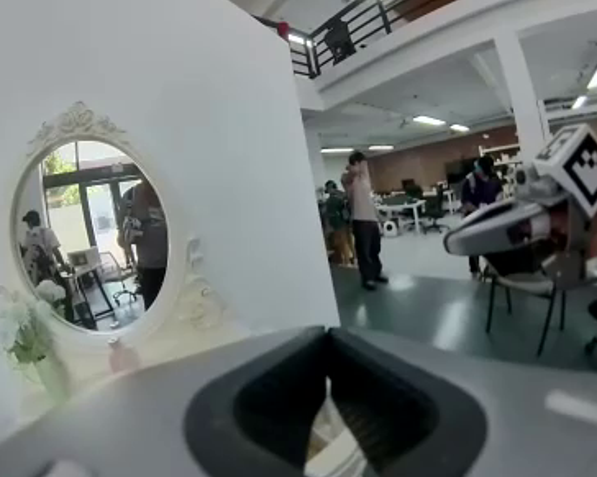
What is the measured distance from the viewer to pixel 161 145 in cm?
71.7

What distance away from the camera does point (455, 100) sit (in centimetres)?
356.3

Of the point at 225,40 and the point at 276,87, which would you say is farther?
the point at 276,87

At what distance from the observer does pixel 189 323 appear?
0.795m

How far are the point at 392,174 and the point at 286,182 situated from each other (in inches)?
186.56

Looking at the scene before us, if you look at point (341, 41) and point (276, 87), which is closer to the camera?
point (276, 87)

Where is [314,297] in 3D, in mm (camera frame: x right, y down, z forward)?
(73, 287, 1193)

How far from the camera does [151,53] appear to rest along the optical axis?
2.135 ft

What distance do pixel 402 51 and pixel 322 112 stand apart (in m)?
1.496

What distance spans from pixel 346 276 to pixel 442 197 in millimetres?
2906

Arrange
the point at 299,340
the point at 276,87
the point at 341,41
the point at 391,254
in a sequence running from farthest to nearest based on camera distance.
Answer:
the point at 391,254 > the point at 341,41 > the point at 276,87 > the point at 299,340

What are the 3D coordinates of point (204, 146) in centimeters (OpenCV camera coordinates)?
(-34.2, -32.0, 81.7)

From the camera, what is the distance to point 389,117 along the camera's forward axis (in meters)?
3.928

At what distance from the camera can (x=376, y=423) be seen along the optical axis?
0.261 ft

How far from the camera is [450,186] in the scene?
4.508 meters

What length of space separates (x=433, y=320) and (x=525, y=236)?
7.220 ft

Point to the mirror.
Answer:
(92, 227)

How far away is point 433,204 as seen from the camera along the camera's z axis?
15.870 feet
